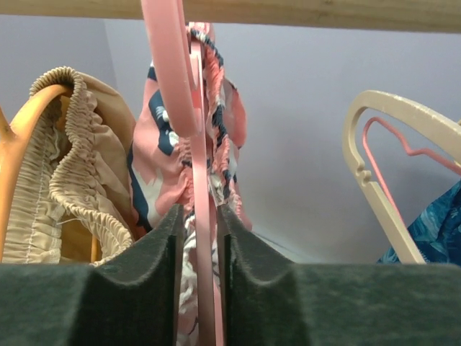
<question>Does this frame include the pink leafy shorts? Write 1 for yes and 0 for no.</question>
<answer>1</answer>
